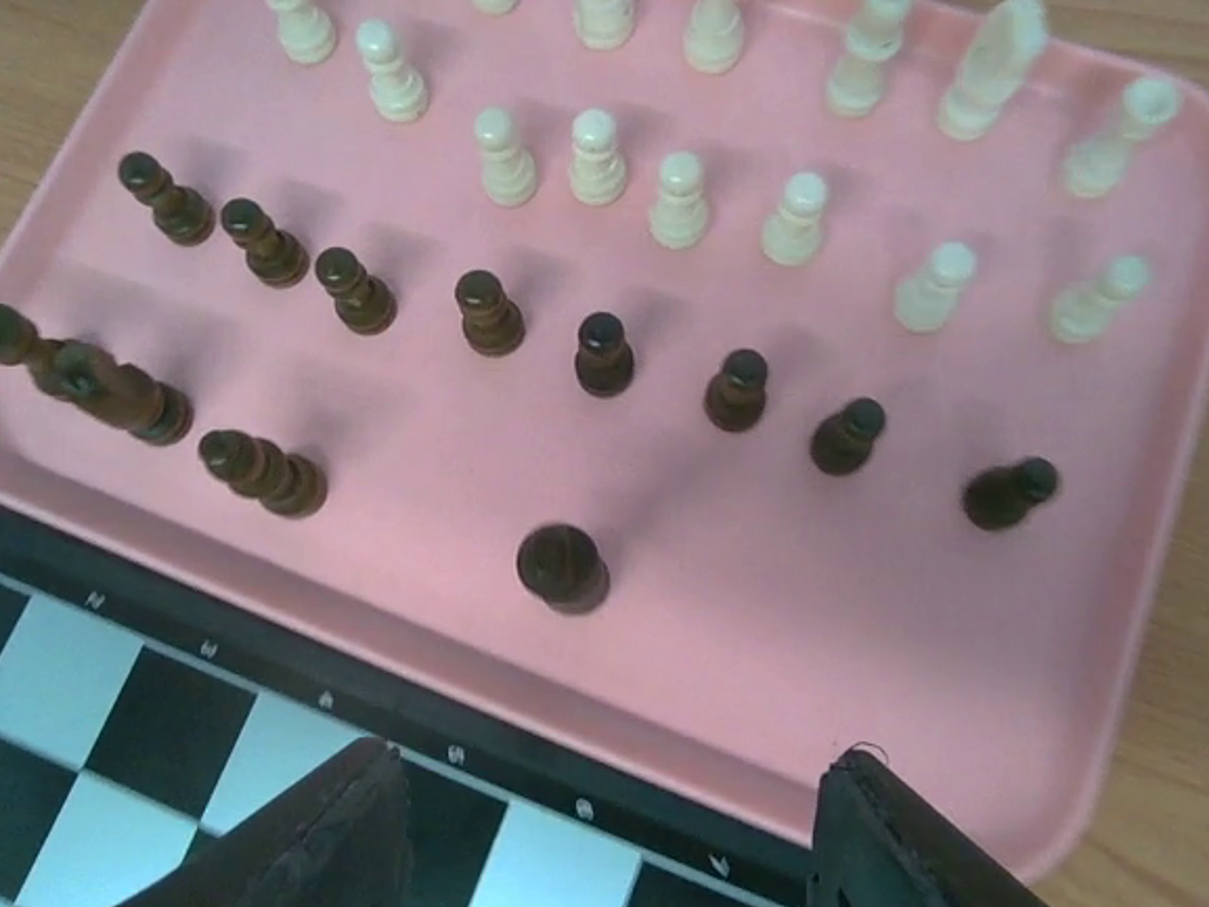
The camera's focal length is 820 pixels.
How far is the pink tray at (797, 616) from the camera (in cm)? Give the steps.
Actual size ≈ 30.7 cm
Edge pixels: (47, 176), (1173, 513)
Size in the image = √((1173 − 47)² + (513 − 176)²) = 1175 px
Distance from the camera = focal length × actual size / size in the image = 820 × 30.7 / 1175 = 21.4 cm
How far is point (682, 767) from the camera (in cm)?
19.1
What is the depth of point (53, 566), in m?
0.20
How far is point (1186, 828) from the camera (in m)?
0.19
